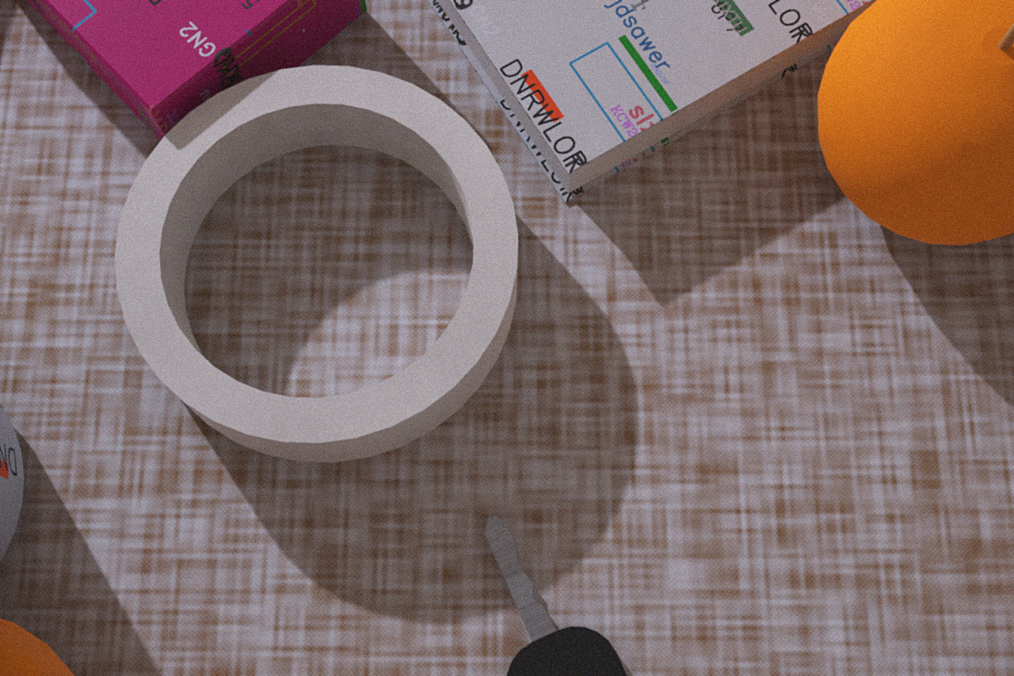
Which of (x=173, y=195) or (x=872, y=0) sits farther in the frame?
(x=872, y=0)

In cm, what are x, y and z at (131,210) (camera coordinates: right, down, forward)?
(-9.2, -3.1, 30.4)

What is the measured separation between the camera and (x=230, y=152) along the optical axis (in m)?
0.319

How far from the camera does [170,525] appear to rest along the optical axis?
30.7 centimetres

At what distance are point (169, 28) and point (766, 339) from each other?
17.0cm

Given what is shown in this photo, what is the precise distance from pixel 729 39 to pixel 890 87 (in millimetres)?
54

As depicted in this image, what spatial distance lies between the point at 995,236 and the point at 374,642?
178 millimetres

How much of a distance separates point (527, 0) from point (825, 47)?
0.084 m

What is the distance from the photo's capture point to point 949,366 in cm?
31.8

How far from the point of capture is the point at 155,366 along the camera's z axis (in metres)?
0.293

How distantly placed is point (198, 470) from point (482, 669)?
0.085 m

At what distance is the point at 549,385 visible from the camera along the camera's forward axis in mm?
317

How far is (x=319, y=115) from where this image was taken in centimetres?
31.9

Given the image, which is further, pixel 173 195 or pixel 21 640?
pixel 173 195

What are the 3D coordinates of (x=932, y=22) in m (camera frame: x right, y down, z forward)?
(0.096, -0.071, 0.281)

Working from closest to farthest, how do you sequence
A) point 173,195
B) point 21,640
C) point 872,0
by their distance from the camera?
point 21,640
point 173,195
point 872,0

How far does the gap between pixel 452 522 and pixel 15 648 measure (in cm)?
10.3

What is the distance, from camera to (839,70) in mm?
296

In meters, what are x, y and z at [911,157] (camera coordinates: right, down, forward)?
(0.091, -0.041, 0.282)

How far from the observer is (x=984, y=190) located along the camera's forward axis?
281 mm

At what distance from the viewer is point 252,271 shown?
0.325 m

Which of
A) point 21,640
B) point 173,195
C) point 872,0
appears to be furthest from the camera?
point 872,0
